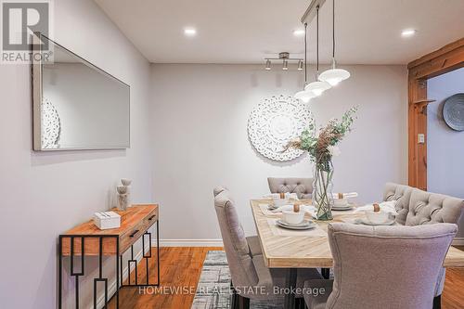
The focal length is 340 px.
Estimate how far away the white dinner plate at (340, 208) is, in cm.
280.3
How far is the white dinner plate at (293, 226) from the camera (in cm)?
211.1
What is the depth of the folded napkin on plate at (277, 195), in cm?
312.3
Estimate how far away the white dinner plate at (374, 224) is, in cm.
213.1
